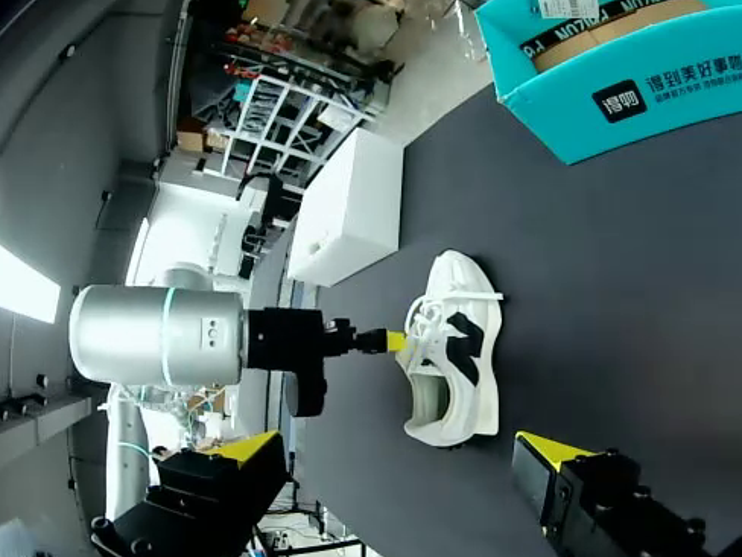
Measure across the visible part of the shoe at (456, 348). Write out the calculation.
Physical size ≈ 11.9 cm
Opposite edges: (406, 347), (492, 350)
Apparent size = √((492 − 406)² + (350 − 347)²) = 86 px
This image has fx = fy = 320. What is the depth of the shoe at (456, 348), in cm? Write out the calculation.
Depth = focal length × physical size / apparent size = 320 × 11.9 / 86 = 44.3 cm
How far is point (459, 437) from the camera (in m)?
0.383
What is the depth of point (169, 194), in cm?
374.8
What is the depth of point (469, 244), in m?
0.517
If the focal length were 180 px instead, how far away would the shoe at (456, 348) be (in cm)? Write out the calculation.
Depth = focal length × physical size / apparent size = 180 × 11.9 / 86 = 24.9 cm
